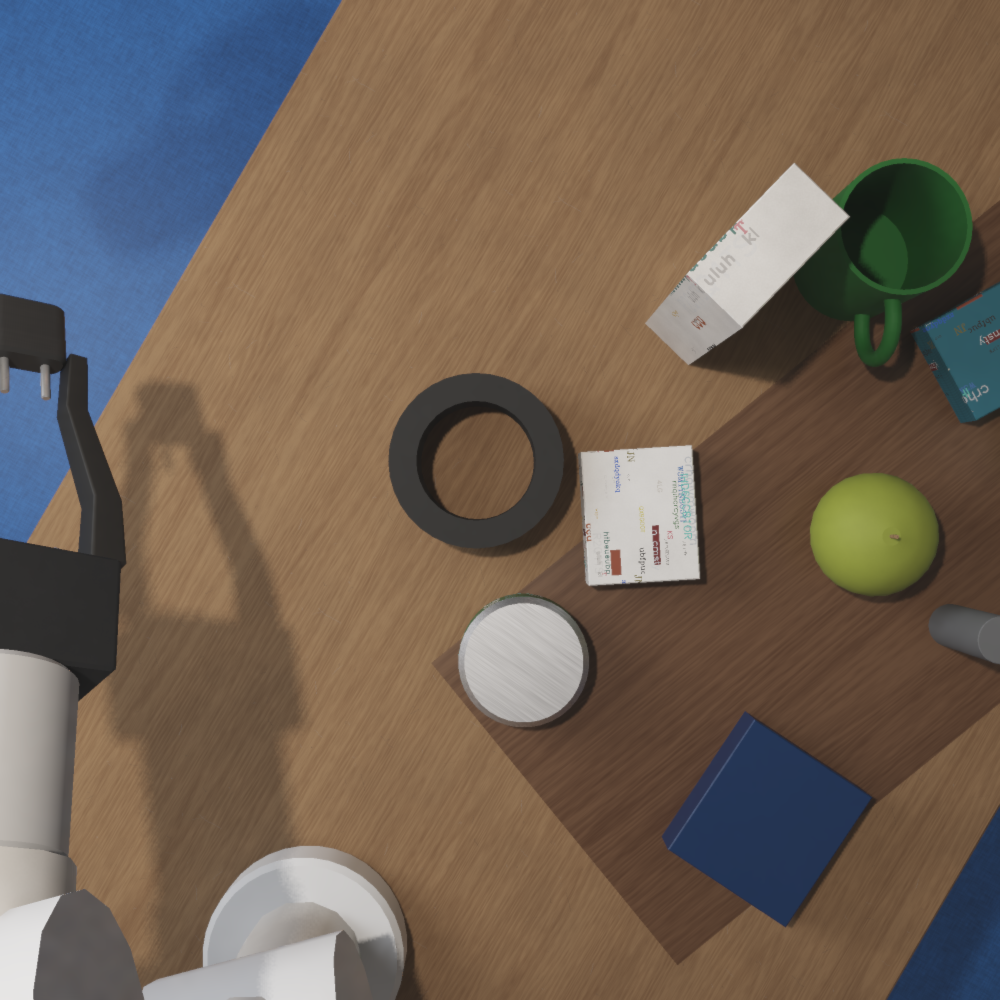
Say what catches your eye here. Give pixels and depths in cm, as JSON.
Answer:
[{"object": "box", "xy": [747, 265], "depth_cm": 63.7}]

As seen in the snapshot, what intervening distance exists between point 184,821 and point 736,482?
0.437 m

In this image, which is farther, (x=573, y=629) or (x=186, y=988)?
(x=573, y=629)

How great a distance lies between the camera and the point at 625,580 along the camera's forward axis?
791 mm

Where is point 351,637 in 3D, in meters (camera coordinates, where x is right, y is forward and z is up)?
(-0.100, 0.822, -0.093)

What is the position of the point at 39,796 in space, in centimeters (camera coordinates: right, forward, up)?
(-17.5, 46.2, -11.3)

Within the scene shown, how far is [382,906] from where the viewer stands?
789 mm

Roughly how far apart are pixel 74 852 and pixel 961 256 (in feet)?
2.244

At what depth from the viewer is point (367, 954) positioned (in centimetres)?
78.8

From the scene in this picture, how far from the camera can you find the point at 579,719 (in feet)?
2.698

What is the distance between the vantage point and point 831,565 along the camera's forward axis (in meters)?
0.770

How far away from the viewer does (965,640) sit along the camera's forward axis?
29.80 inches

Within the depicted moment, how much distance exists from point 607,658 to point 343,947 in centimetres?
26.0

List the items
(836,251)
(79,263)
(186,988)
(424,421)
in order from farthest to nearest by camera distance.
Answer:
1. (79,263)
2. (424,421)
3. (836,251)
4. (186,988)

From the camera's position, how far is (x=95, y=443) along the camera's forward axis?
0.572 meters

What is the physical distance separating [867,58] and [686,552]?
1.169ft

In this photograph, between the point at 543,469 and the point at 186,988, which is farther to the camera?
the point at 543,469

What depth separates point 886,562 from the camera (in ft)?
2.463
